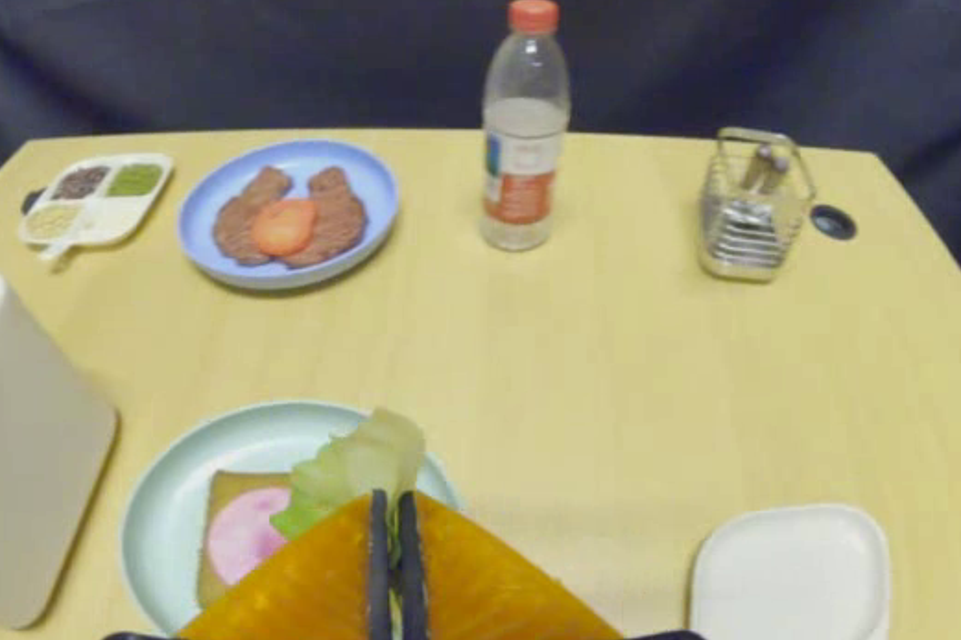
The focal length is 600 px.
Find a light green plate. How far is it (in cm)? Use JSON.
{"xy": [268, 436], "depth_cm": 36.0}
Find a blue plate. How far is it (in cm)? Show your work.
Location: (301, 154)
Opposite edges: (182, 241), (397, 188)
Size in pixels = sqrt((397 - 182)^2 + (241 - 188)^2) = 221 px
True size: about 20.8 cm
Distance = focal length * true size / size in pixels = 600 * 20.8 / 221 = 56.5 cm
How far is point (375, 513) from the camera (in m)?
0.127
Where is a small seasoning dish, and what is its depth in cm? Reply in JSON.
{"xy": [87, 209], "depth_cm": 56.3}
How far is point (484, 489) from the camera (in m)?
0.331
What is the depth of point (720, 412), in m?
0.355
